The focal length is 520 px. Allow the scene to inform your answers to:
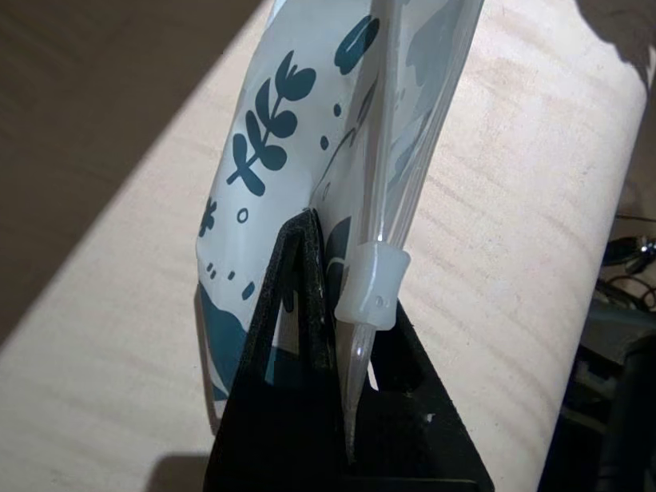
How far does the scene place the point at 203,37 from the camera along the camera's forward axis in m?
0.247

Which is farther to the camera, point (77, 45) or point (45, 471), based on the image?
point (77, 45)

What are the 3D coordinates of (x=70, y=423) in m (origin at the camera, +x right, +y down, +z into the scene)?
(-0.090, 0.062, 0.173)

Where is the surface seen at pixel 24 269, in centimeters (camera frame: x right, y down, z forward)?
(-11.7, 0.9, 18.9)

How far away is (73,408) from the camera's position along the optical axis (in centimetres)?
17.5

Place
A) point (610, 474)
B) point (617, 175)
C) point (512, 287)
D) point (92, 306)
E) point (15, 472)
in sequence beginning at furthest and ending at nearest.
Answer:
point (610, 474) > point (617, 175) > point (512, 287) > point (92, 306) > point (15, 472)

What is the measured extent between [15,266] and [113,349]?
0.168 ft

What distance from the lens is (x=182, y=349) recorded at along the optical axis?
191 mm

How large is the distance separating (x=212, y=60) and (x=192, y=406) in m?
0.158

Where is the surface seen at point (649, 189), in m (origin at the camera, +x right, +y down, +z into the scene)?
(0.762, -0.134, 1.323)

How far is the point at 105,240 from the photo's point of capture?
0.656 feet

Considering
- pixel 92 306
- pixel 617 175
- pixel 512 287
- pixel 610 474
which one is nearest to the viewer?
pixel 92 306

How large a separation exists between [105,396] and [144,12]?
0.595 ft

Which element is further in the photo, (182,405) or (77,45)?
(77,45)

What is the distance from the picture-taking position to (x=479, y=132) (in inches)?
9.97

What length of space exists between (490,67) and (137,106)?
17.4 centimetres

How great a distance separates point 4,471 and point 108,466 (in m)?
0.034

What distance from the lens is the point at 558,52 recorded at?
0.283 meters

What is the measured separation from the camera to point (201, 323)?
0.196 m

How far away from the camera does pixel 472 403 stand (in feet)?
0.669

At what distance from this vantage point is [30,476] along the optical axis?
0.165 m

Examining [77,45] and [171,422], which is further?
[77,45]

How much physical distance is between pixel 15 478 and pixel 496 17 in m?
0.303
